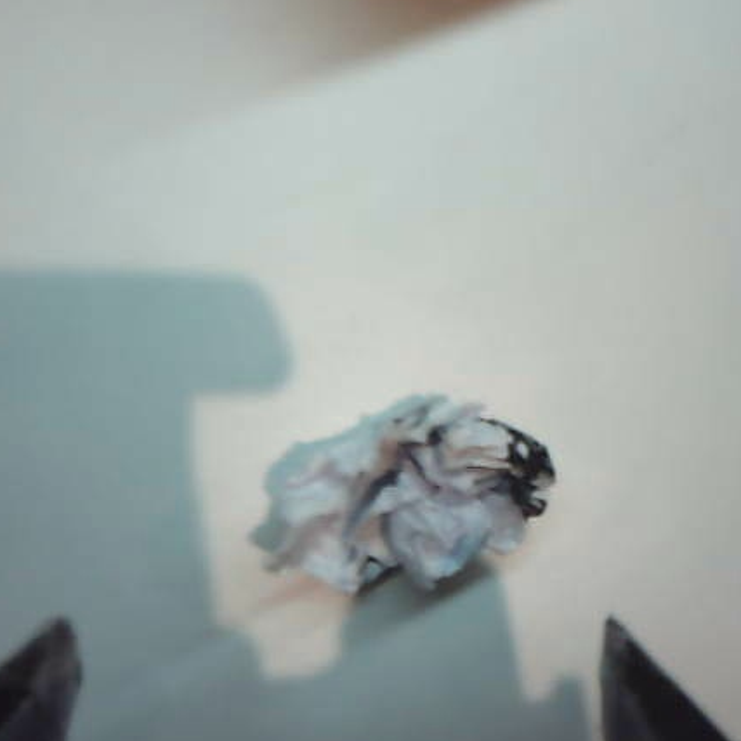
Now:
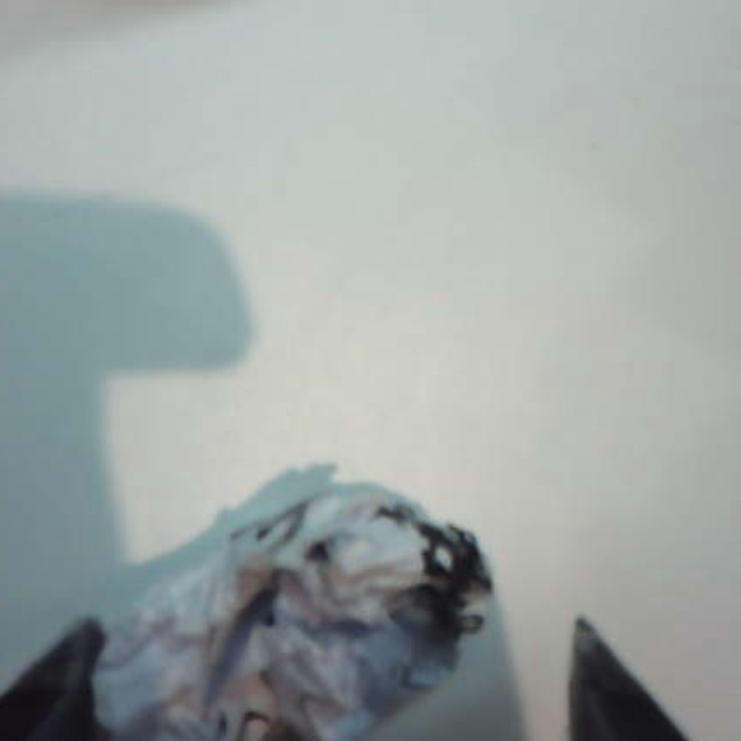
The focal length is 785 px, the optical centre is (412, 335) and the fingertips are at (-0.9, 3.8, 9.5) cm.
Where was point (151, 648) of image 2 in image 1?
[316, 484]
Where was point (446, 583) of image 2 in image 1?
[522, 472]
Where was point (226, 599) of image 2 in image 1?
[371, 456]
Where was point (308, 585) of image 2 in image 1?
[424, 462]
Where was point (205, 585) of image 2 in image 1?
[354, 449]
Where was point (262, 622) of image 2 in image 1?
[389, 484]
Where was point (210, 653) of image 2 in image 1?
[353, 497]
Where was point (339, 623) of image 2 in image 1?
[442, 493]
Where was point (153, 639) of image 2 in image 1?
[318, 477]
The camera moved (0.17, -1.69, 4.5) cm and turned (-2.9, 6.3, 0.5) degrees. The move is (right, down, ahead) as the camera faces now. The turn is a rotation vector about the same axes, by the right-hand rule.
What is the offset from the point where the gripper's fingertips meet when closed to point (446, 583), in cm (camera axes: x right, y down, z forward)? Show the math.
In image 1: (522, 472)
Lens distortion: small
Without the rotation = (522, 472) rotated by (2.9, -6.3, -0.5) degrees = (435, 430)
Disparity in y = 430 − 583 = -153 px
Pixels from centre = 430 − 335 = 95 px
Depth = (focal length × move down − pixels from centre × move ahead) ÷ disparity = (785 × (-1.69) − 95 × 4.5) ÷ (-153) = (-1326.65 − 427.5) ÷ (-153) = -1754.15 ÷ (-153) = 11.5 cm
Right of the camera = (x − centre x) × depth ÷ focal length = (446 − 412) × 11.5 ÷ 785 = 0.5 cm
Down from the camera = (y − centre y) × depth ÷ focal length = (583 − 335) × 11.5 ÷ 785 = 3.6 cm
Offset = (right, down, depth) − fingertips = (0.5, 3.6, 11.5) − (-0.9, 3.8, 9.5) = (1.4, -0.2, 2.0) cm
Between the fingers? no
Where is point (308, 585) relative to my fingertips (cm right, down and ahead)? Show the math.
In image 1: (424, 462)
Lens distortion: small
Without the rotation = (424, 462) rotated by (2.9, -6.3, -0.5) degrees = (339, 422)
Disparity in y = 422 − 585 = -163 px
Pixels from centre = 422 − 335 = 87 px
Depth = (focal length × move down − pixels from centre × move ahead) ÷ disparity = (785 × (-1.69) − 87 × 4.5) ÷ (-163) = (-1326.65 − 391.5) ÷ (-163) = -1718.15 ÷ (-163) = 10.5 cm
Right of the camera = (x − centre x) × depth ÷ focal length = (308 − 412) × 10.5 ÷ 785 = -1.4 cm
Down from the camera = (y − centre y) × depth ÷ focal length = (585 − 335) × 10.5 ÷ 785 = 3.3 cm
Offset = (right, down, depth) − fingertips = (-1.4, 3.3, 10.5) − (-0.9, 3.8, 9.5) = (-0.5, -0.5, 1.0) cm
Between the fingers? maybe
